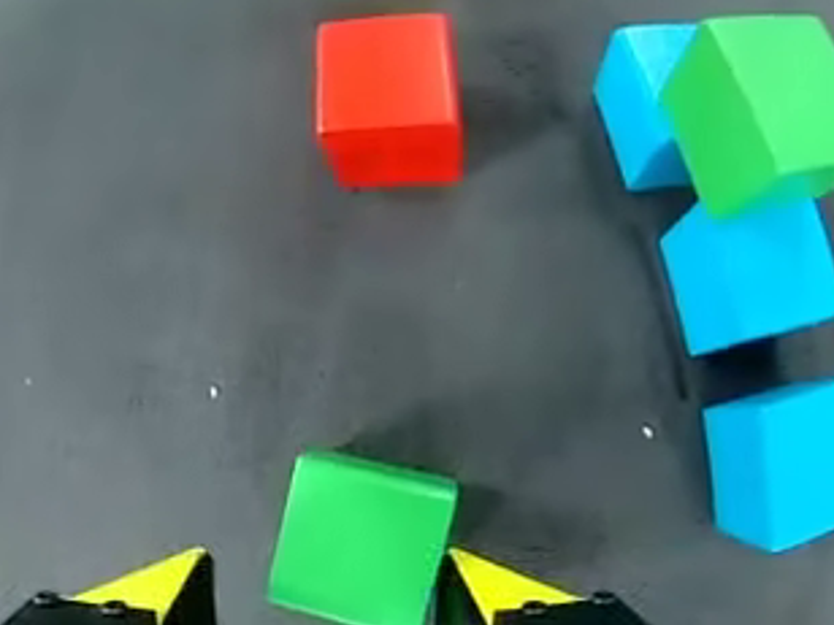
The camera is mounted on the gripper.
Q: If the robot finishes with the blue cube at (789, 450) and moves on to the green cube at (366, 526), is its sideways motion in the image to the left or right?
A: left
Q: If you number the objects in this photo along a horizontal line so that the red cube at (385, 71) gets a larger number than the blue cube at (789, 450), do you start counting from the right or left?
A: right
